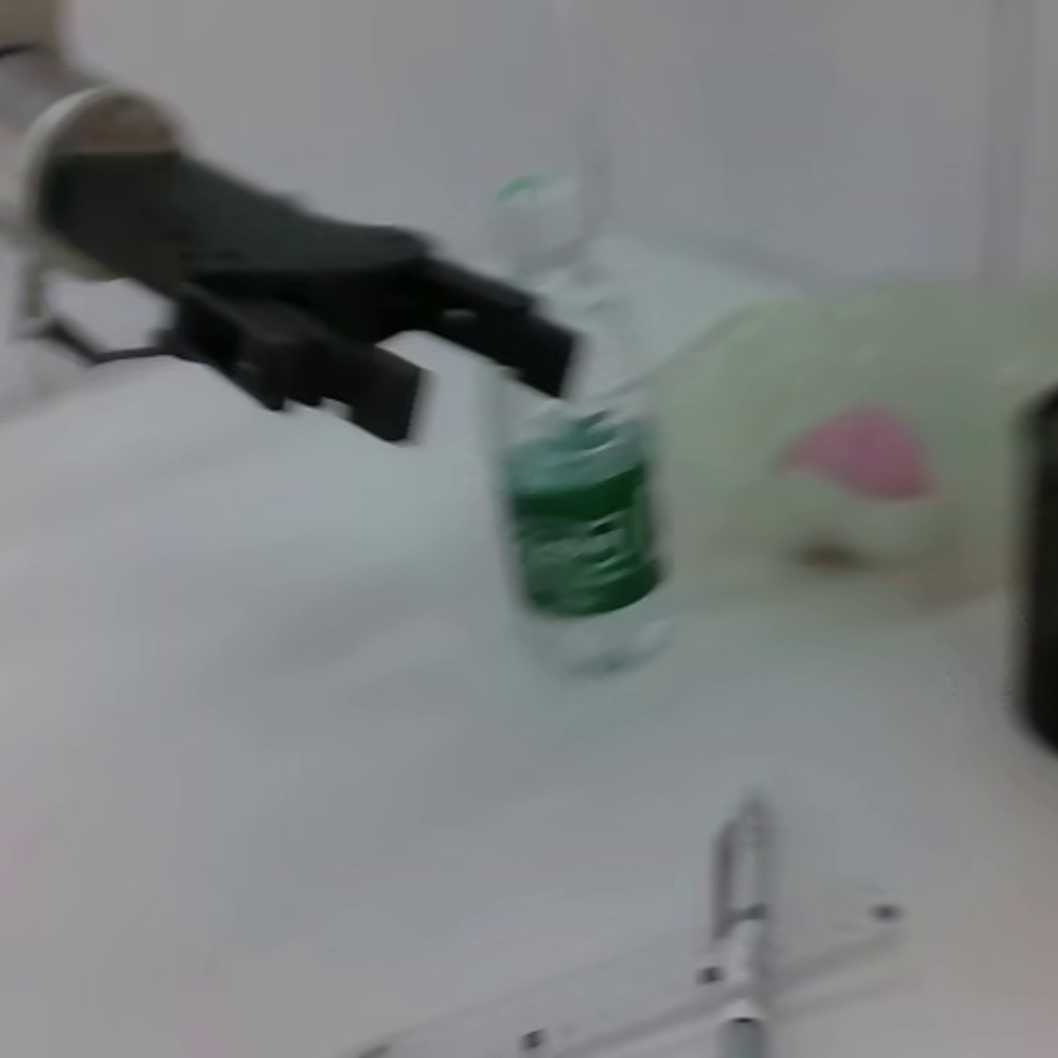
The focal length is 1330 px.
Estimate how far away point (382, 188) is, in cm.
92.8
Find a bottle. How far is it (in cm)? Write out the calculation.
Location: (576, 452)
Endpoints: (496, 433), (647, 419)
Apparent size = sqrt((647 - 496)^2 + (433 - 419)^2) = 152 px
Physical size ≈ 5.4 cm
Distance = focal length * physical size / apparent size = 1330 * 5.4 / 152 = 47.3 cm
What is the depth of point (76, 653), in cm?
57.8
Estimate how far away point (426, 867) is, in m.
0.428
